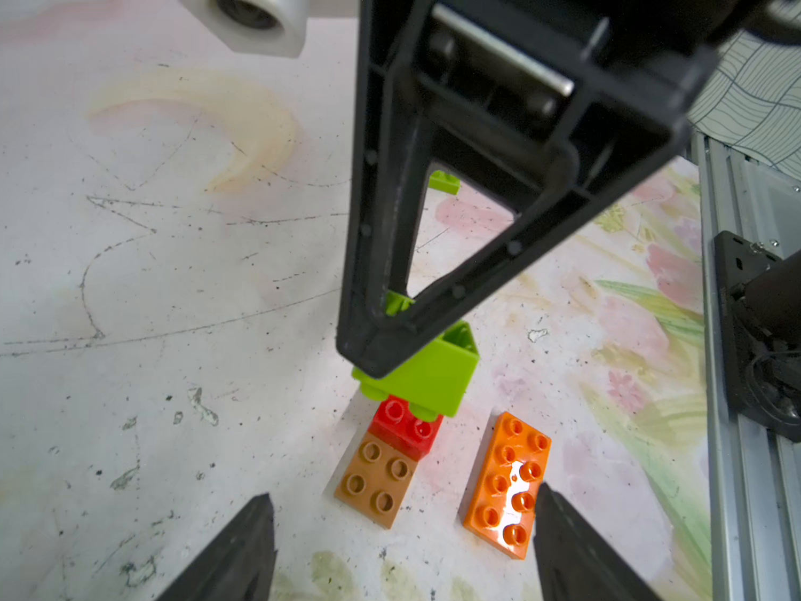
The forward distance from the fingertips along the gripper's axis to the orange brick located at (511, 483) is 7.3 cm.
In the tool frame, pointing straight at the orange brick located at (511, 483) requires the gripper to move down.
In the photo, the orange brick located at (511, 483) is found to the right of the gripper.
